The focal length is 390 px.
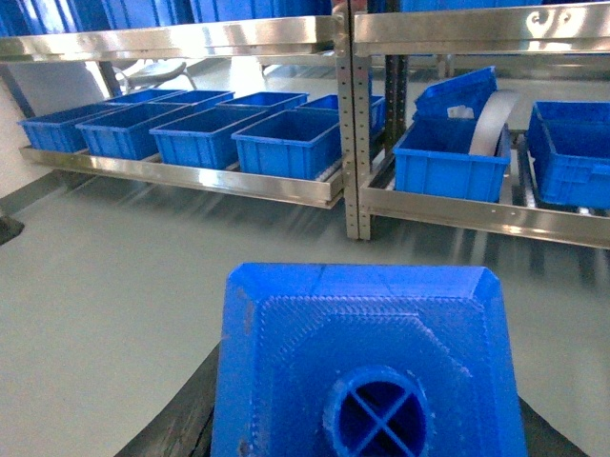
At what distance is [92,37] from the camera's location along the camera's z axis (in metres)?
1.509

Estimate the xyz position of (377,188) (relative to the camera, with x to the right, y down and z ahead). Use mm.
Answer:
(243, -189, 1463)

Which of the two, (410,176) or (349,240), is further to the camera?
(349,240)

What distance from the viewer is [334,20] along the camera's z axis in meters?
1.198

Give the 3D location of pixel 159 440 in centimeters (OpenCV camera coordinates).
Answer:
(-2.6, 3.4, 6.4)

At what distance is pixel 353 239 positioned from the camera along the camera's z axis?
179.9 cm

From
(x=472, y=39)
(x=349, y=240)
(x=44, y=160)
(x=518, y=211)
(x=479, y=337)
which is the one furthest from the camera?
(x=44, y=160)

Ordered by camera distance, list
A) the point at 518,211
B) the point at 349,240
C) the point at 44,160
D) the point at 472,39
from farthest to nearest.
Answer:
1. the point at 44,160
2. the point at 349,240
3. the point at 518,211
4. the point at 472,39

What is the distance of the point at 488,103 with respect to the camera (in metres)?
1.540

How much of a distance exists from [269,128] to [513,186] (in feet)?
3.568

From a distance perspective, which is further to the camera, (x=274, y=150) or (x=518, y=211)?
(x=274, y=150)

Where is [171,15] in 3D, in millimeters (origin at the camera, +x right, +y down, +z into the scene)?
(-501, -782, 1342)

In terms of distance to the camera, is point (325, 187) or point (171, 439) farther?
point (325, 187)

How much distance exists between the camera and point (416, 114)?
157.0 centimetres

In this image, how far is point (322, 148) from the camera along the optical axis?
154.8cm

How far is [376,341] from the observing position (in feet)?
0.206

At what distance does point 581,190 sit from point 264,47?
1101mm

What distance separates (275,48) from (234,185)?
621 mm

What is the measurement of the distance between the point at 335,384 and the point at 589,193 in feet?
4.682

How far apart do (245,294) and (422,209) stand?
52.79 inches

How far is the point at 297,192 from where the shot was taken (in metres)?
1.531

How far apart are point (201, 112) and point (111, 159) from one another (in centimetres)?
51.2

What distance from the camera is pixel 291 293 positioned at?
6.5 centimetres
